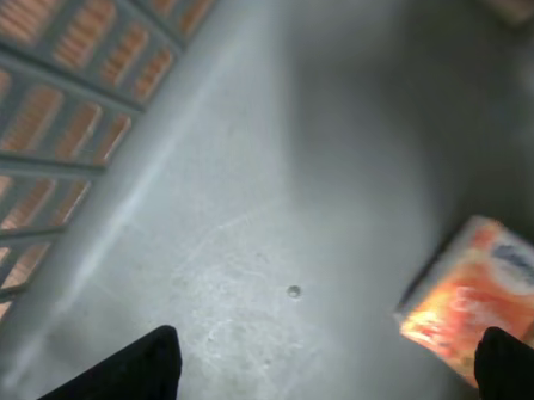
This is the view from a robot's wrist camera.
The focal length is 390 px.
In the left-right direction, the orange tissue pack is displaced from the claw by 8 cm right.
The orange tissue pack lies ahead of the gripper tips, along the gripper axis, by 8 cm.
